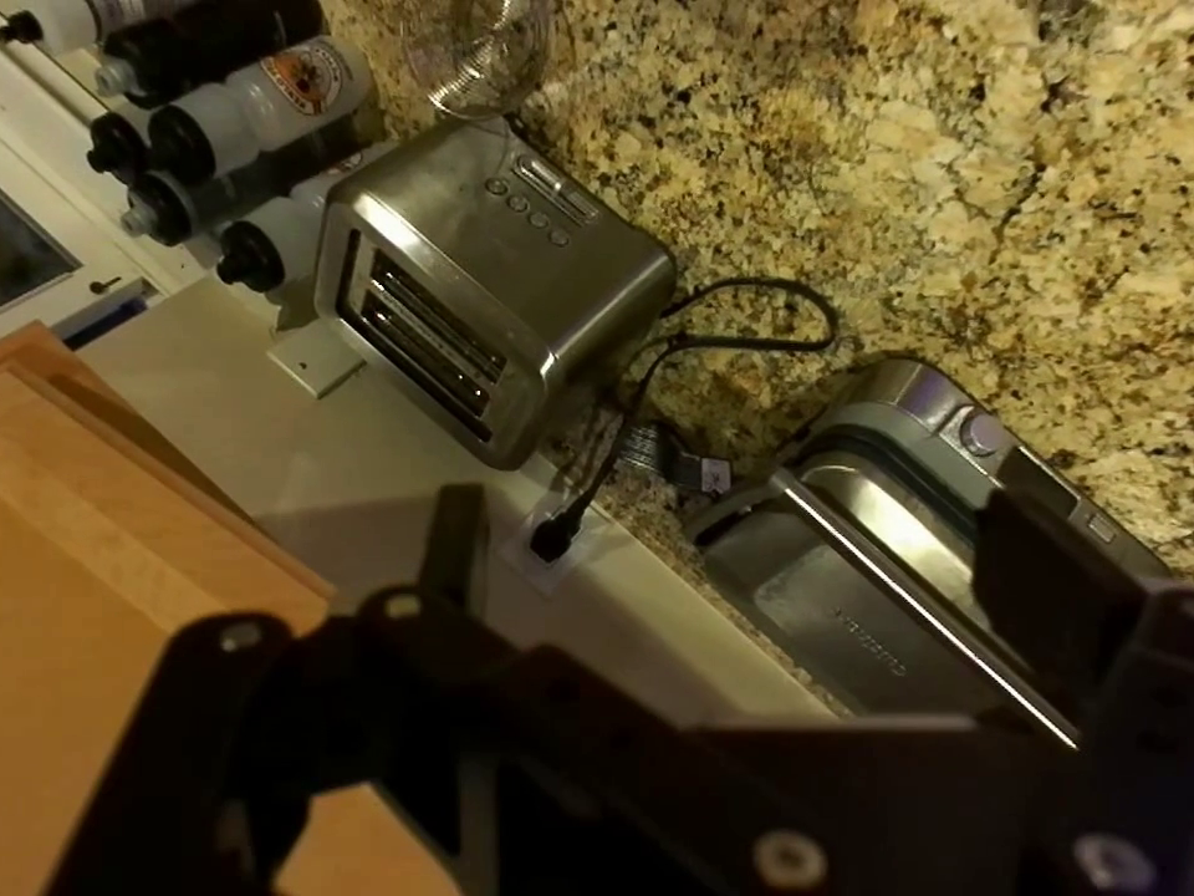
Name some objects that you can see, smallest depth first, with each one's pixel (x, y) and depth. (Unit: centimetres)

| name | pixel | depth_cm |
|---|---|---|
| stainless steel toaster | [853, 554] | 64.0 |
| stainless steel toaster | [496, 291] | 73.1 |
| clear glass bowl | [472, 59] | 82.2 |
| black power cord | [550, 539] | 88.0 |

